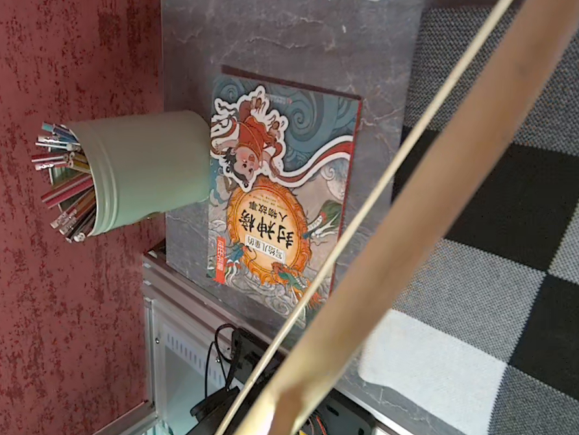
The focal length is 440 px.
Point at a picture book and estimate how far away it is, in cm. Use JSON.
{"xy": [283, 128], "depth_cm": 42.2}
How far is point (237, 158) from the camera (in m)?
0.472
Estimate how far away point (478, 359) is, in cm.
34.6
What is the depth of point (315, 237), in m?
0.431
